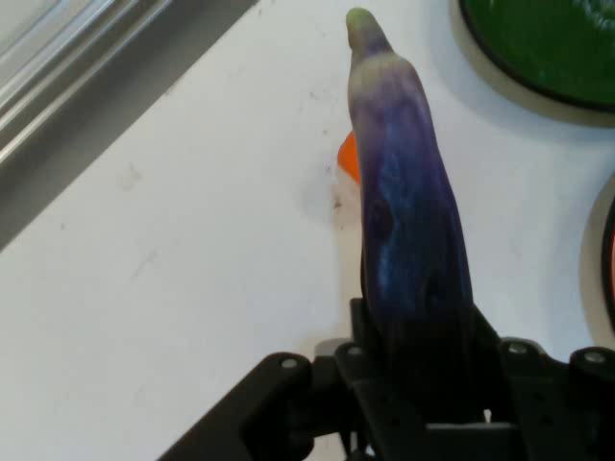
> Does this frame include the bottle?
no
